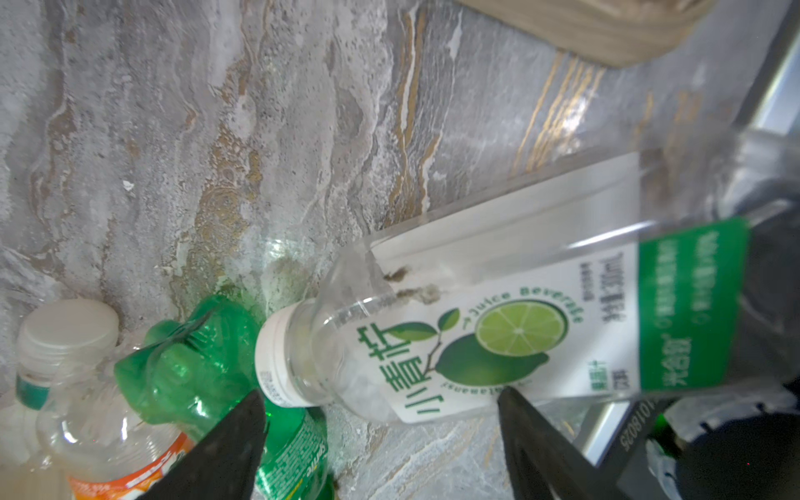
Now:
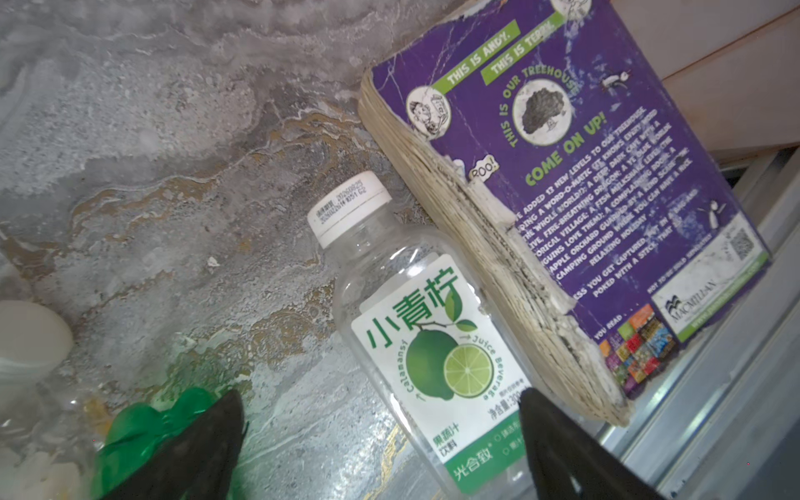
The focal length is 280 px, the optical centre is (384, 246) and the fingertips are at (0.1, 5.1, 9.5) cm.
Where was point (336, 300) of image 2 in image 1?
[238, 145]
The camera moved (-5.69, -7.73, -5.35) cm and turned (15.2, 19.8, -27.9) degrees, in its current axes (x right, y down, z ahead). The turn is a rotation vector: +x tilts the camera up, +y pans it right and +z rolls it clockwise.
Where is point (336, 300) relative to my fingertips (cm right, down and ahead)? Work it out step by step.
In image 1: (238, 145)
Lens distortion: small
Corrected for the turn = (238, 145) rotated by (-15.2, -19.8, 27.9) degrees = (174, 120)
Parallax in y = 120 − 300 = -180 px
Pixels from centre = 120 − 246 = -126 px
Depth = (focal length × move down − pixels from centre × move ahead) / parallax = (280 × (-7.73) − (-126) × (-5.35)) / (-180) = (-2164.4 − 674.1) / (-180) = -2838.5 / (-180) = 15.8 cm
Right of the camera ≈ -2.7 cm
Down from the camera ≈ 2.8 cm
Offset = (right, down, depth) − fingertips = (-2.7, 2.8, 15.8) − (0.1, 5.1, 9.5) = (-2.8, -2.3, 6.3) cm
Is that point where the fingertips would close? no
